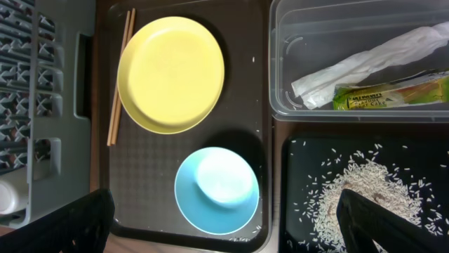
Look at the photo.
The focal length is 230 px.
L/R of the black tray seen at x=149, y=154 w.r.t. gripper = Left
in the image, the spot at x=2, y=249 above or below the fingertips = Below
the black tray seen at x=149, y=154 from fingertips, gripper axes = 12.8 cm left; 13.5 cm down; 26.2 cm forward
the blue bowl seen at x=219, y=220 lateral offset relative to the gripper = 0.6 cm left
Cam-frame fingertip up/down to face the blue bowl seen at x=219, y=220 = Down
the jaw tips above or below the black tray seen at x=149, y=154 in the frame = Below
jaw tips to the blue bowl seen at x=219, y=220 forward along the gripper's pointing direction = 17.3 cm
